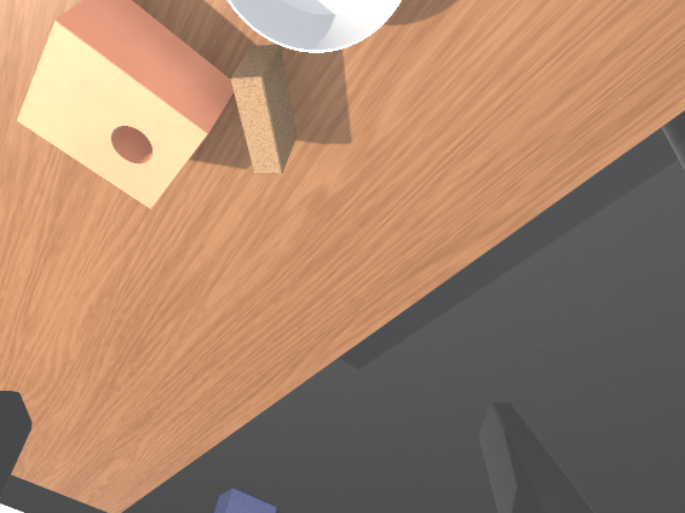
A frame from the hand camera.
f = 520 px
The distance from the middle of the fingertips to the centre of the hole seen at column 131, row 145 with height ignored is 0.150 metres.
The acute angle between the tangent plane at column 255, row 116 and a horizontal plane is 0 deg.
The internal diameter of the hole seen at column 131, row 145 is 0.026 metres.
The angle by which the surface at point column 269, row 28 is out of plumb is 3 deg.
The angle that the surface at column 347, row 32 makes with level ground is 85 deg.
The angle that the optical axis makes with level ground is 46 deg.
